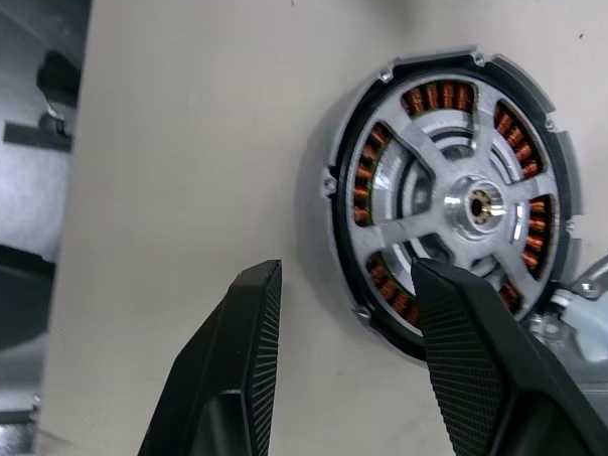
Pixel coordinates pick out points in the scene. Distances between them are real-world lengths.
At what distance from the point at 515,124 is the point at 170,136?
11.1 cm

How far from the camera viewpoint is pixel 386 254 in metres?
0.116

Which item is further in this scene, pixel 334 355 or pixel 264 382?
pixel 334 355

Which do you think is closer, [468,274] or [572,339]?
[468,274]

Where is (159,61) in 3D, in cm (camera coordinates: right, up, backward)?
(-4.3, 5.0, -11.8)

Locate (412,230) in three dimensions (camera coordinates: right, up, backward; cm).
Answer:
(3.1, -0.1, -11.5)

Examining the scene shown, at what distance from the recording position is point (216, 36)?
0.406 feet

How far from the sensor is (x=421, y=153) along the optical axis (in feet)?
0.379

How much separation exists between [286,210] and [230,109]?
0.037 metres

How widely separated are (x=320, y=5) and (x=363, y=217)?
79 mm

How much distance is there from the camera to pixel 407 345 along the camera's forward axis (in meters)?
0.116

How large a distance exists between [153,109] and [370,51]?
7.9 centimetres

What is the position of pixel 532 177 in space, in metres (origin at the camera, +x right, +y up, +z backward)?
(0.075, 0.017, -0.130)

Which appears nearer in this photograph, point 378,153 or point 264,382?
point 264,382

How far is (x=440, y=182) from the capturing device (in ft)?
0.380

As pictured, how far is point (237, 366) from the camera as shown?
0.061 meters

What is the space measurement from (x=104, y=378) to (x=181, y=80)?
0.090m

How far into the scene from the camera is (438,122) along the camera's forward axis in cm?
12.1

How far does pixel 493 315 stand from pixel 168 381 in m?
0.055

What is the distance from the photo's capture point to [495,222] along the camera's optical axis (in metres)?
0.120

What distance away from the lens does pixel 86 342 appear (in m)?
0.108
